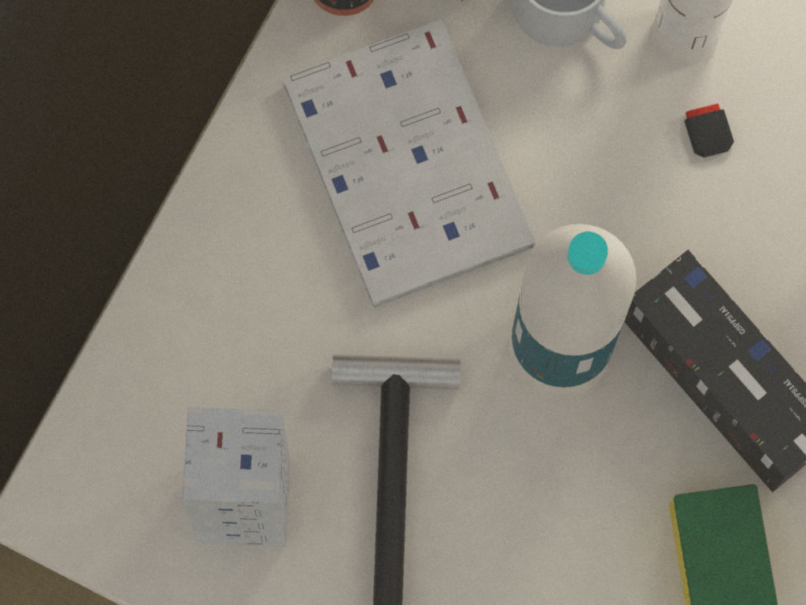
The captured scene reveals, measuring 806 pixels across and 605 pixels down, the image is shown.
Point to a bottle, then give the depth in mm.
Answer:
[571, 309], 2036 mm

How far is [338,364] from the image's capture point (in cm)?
225.6

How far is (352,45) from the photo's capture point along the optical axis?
2.358 metres

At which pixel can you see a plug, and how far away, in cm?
(708, 131), 233.0 cm

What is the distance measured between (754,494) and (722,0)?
0.418 m

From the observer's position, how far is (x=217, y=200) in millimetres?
2320

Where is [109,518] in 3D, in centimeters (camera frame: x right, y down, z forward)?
(-25.1, 18.5, 224.6)

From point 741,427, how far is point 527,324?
21.9cm

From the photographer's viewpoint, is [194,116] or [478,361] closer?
[478,361]

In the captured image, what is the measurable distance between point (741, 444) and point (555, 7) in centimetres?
43.4

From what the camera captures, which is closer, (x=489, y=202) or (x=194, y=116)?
(x=489, y=202)

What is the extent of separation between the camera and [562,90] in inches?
92.51

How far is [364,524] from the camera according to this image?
2247 mm

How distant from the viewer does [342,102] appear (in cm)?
232.7

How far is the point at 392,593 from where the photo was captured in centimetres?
220.7

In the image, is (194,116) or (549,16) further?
(194,116)

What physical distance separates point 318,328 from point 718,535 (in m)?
0.389

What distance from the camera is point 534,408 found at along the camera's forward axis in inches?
89.57

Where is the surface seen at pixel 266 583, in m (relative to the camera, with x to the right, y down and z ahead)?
(-0.116, 0.238, 2.233)
